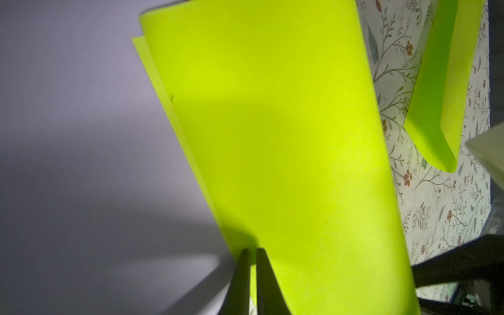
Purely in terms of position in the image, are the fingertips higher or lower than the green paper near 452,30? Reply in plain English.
In the image, the fingertips appear lower than the green paper near 452,30.
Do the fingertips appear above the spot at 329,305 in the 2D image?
Yes.
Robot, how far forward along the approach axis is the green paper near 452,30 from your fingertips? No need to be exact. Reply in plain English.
The fingertips would draw level with the green paper near 452,30 after a forward move of 158 mm.
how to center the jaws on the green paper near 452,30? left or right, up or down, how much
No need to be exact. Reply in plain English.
To point right at the green paper near 452,30, I need to shift 210 mm to the right and 116 mm up.
